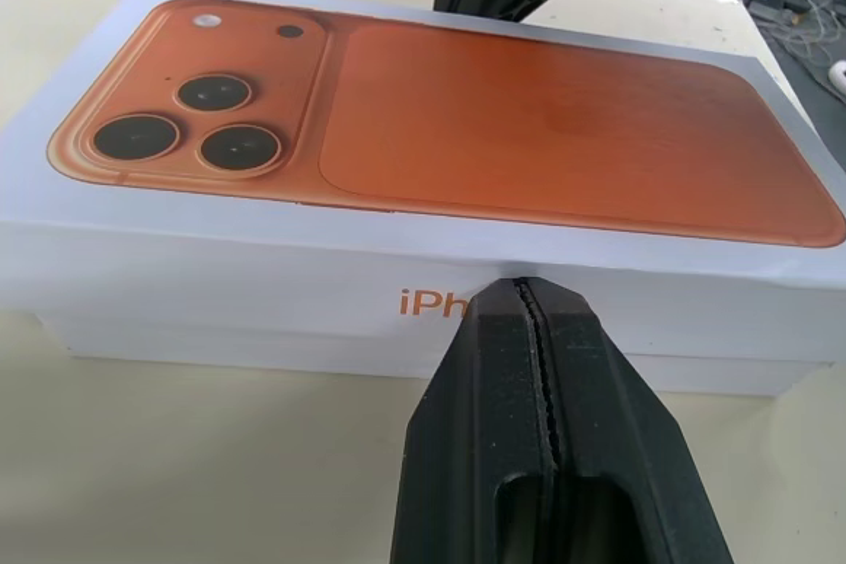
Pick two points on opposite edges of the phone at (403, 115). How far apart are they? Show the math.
Physical size ≈ 15.5 cm
Opposite edges: (94, 85), (798, 154)
Size in pixels = sqrt((798 - 94)^2 + (154 - 85)^2) = 707 px
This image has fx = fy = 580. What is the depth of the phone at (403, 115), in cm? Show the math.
Distance = focal length * physical size / size in pixels = 580 * 15.5 / 707 = 12.7 cm
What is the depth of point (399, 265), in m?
0.095
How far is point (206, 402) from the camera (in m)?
0.121
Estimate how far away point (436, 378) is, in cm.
7.4
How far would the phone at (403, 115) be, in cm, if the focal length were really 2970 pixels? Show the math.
Distance = focal length * physical size / size in pixels = 2970 * 15.5 / 707 = 65.1 cm
